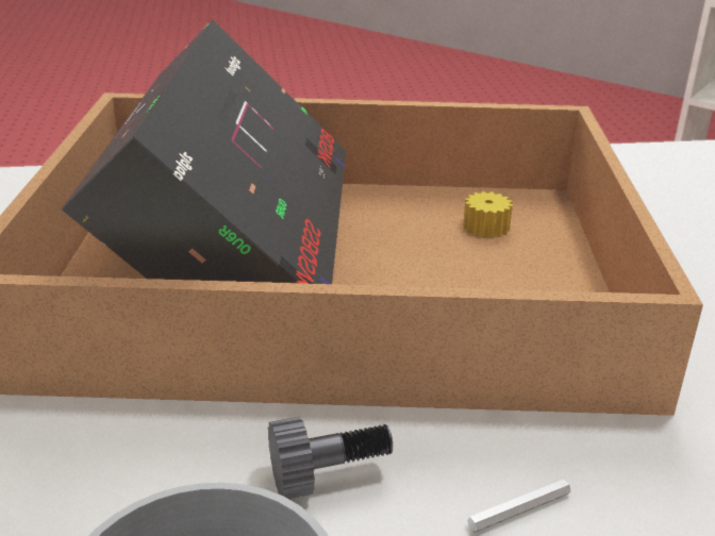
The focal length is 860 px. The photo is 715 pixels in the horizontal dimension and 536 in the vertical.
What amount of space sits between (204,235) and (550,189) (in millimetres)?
368

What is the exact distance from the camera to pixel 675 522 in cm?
41.6

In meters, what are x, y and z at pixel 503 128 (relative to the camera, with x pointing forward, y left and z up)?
(0.708, -0.121, 0.116)

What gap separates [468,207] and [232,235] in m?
0.248

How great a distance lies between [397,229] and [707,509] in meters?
0.320

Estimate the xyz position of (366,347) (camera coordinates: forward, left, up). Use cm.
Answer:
(46.8, -0.5, -4.3)

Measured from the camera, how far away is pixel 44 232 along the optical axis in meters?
0.567

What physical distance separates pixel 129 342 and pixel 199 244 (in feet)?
0.218

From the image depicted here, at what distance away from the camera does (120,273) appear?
603 millimetres

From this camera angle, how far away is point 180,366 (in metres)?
0.478

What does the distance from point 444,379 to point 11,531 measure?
232 millimetres

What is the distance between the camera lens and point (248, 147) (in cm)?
54.4

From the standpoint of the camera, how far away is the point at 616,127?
278.1cm

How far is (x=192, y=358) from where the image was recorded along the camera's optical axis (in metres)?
0.475

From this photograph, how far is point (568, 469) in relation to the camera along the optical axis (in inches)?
17.59

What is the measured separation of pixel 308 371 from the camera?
0.477 metres

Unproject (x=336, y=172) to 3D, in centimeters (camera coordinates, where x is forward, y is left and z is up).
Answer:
(64.0, 1.5, 7.1)

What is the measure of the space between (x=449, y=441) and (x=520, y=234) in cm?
24.5
